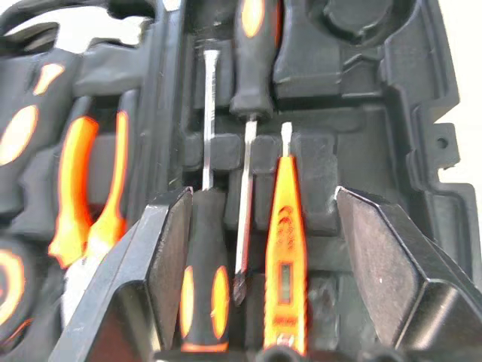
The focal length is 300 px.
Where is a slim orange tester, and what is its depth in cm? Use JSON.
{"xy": [283, 256], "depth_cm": 14.2}
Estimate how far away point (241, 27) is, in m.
0.173
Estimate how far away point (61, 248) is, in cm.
16.6
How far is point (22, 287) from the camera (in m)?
0.168
